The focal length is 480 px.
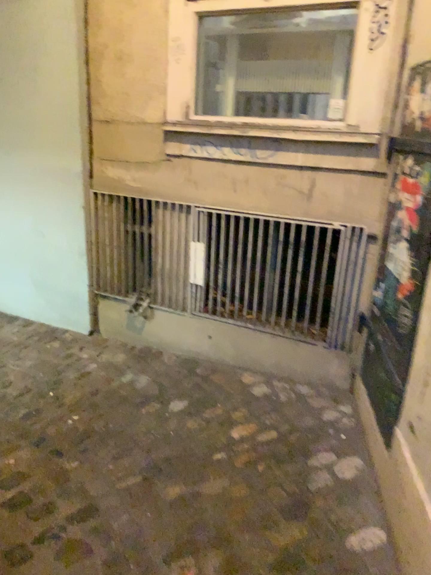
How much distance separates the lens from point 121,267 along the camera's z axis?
2811 millimetres

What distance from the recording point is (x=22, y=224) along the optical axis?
3.09 m

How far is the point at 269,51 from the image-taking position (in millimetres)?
2244

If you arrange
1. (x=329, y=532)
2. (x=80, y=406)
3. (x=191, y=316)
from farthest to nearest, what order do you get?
(x=191, y=316) > (x=80, y=406) > (x=329, y=532)

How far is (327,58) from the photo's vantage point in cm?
209

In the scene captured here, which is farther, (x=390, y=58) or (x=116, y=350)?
(x=116, y=350)

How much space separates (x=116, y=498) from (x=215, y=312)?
3.68 feet

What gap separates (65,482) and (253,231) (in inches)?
61.3

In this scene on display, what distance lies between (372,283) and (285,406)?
69 centimetres

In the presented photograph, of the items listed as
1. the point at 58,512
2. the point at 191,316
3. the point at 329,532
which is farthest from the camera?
the point at 191,316

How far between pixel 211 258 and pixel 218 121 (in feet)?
2.31

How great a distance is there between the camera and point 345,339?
222 centimetres

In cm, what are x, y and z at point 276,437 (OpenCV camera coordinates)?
(26, 65, 198)

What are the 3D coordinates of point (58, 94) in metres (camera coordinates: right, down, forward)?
(-0.85, -1.02, 2.61)

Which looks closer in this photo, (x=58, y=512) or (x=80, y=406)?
(x=58, y=512)

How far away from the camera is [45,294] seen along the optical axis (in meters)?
3.13

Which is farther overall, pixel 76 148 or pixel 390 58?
pixel 76 148

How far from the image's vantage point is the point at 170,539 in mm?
1517

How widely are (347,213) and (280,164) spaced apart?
1.23 feet

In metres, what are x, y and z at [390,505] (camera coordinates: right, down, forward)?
(0.55, 0.71, 1.50)

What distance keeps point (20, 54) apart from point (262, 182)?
163 centimetres

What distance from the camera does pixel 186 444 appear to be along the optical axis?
1.96 meters

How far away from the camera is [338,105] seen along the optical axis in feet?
6.59
